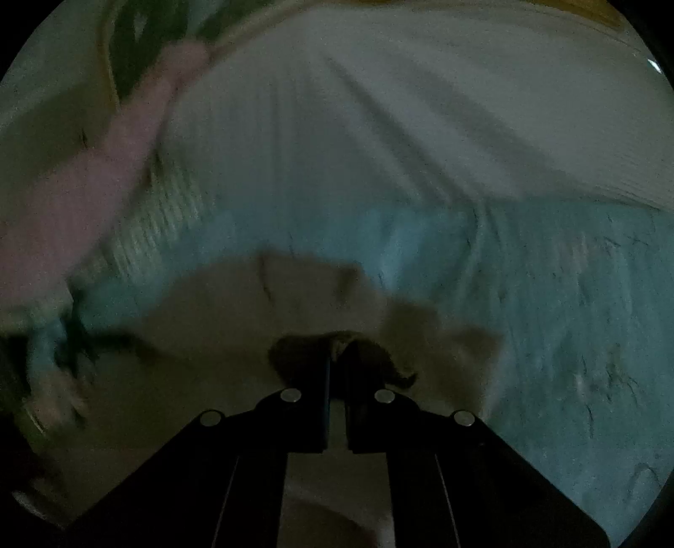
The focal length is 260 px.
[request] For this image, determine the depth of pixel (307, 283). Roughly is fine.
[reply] approximately 351 mm
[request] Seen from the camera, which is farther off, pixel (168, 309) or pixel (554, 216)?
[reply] pixel (168, 309)
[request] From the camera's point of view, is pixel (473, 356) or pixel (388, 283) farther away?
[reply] pixel (388, 283)
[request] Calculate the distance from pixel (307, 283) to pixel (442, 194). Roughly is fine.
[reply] approximately 255 mm
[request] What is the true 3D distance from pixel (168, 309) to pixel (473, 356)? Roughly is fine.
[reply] approximately 410 mm
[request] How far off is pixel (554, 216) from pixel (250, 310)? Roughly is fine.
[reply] approximately 451 mm
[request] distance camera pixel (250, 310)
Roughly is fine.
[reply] approximately 330 mm
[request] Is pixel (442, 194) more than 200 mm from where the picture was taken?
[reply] yes
